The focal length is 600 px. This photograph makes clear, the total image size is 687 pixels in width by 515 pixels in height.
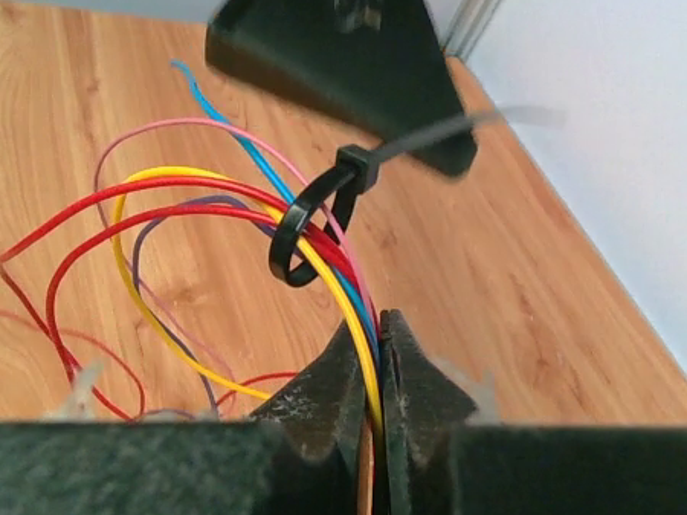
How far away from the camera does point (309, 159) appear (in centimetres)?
52.9

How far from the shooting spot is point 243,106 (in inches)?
21.38

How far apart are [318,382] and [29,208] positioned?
36.6 centimetres

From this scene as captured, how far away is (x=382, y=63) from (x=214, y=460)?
14.2 cm

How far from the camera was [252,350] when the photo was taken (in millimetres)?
389

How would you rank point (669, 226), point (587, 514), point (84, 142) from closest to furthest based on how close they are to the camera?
point (587, 514), point (84, 142), point (669, 226)

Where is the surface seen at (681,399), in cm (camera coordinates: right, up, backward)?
(29.6, -12.4, -50.1)

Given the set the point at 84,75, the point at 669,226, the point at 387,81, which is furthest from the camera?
the point at 669,226

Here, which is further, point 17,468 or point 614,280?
point 614,280

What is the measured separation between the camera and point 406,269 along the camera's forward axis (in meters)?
0.484

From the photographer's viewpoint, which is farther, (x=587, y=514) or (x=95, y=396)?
(x=95, y=396)

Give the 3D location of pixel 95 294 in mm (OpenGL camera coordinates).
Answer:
(-152, -22, -376)

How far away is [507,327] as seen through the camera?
483mm

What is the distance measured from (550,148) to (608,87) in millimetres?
97

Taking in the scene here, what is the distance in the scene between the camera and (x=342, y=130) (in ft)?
1.878

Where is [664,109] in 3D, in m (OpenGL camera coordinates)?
(0.313, 0.144, -0.552)

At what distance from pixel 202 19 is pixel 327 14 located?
1.756 feet

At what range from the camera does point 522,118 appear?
0.713m

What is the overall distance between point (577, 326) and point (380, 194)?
0.690 ft

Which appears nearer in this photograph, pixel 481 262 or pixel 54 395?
pixel 54 395

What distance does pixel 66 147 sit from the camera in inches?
17.36

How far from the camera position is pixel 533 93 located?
69.6 centimetres

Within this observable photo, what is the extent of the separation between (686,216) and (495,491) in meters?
0.598
